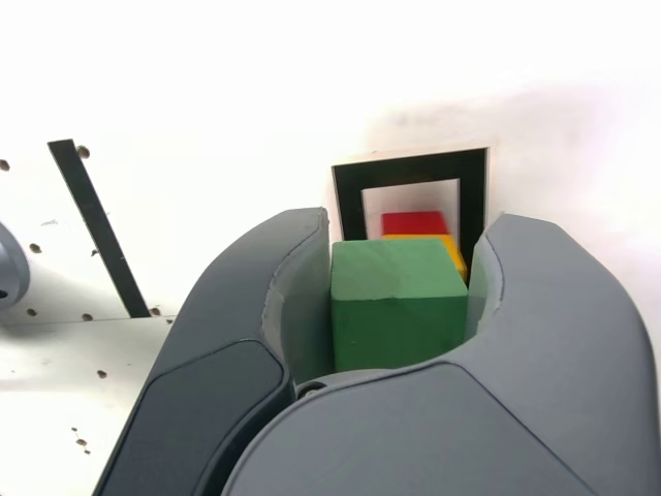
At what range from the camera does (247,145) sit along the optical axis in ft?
0.854

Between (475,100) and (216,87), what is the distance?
0.155 metres

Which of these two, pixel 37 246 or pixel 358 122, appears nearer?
pixel 358 122

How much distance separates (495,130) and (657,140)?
0.094 m

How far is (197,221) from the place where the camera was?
0.951 ft

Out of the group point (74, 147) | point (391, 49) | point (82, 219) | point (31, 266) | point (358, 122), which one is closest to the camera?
point (391, 49)

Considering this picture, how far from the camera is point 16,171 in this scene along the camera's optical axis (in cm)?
28.4

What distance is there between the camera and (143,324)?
13.44 inches

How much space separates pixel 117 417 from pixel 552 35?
478 millimetres

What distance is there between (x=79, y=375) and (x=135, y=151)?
241 millimetres

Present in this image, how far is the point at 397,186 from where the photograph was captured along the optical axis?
264mm

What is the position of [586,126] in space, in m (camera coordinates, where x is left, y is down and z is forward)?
(-0.153, -0.072, 0.236)

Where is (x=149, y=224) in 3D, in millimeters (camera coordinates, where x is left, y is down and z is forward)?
(131, -18, 295)

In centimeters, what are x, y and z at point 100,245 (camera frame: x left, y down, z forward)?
(17.4, -0.2, 30.7)

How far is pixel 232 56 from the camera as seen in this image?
9.30 inches

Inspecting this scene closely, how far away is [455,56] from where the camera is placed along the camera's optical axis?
22.5 centimetres

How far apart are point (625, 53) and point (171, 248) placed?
310mm

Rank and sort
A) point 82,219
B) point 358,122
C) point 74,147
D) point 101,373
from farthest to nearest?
1. point 101,373
2. point 82,219
3. point 74,147
4. point 358,122

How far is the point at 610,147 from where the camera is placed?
0.786 feet

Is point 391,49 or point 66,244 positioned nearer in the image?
point 391,49

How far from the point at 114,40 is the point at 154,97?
0.122 ft

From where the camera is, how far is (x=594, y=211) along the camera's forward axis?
25.9 cm

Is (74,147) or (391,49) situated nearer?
(391,49)
